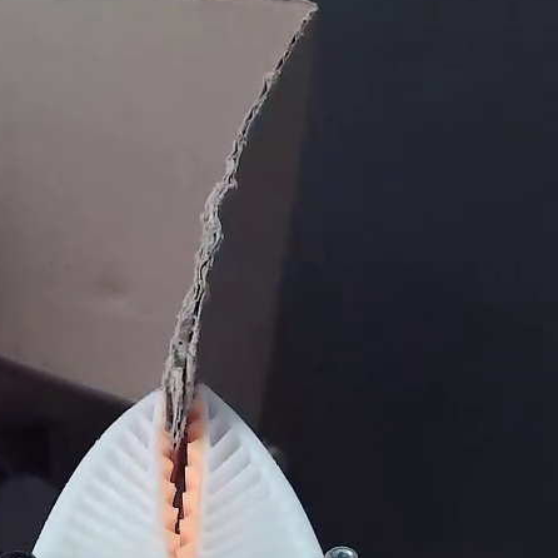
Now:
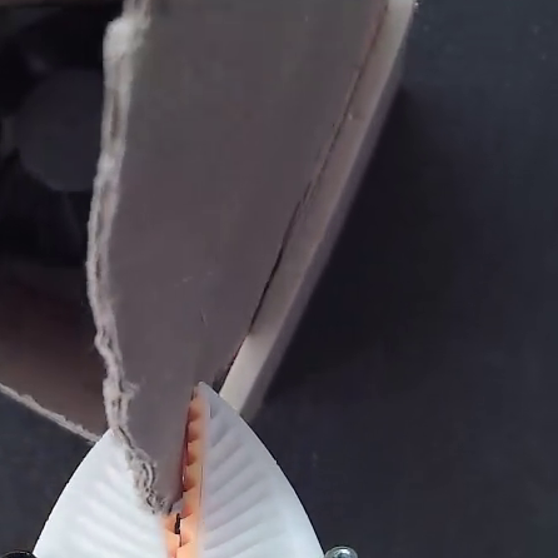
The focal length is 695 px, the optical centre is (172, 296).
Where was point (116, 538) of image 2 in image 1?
moved
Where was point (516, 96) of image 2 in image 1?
[399, 491]
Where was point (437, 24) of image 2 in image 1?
[334, 435]
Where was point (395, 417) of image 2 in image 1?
out of view
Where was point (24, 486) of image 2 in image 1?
out of view
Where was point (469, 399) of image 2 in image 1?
out of view
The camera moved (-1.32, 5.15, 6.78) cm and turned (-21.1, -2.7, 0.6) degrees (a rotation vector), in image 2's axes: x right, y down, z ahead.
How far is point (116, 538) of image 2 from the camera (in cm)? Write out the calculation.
Match in image 1: it moved, so can't triangulate
Estimated depth ≈ 10.7 cm
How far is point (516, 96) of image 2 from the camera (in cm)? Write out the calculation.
Match in image 1: (399, 491)
Lens distortion: too large to triangulate
Estimated depth ≈ 20.6 cm
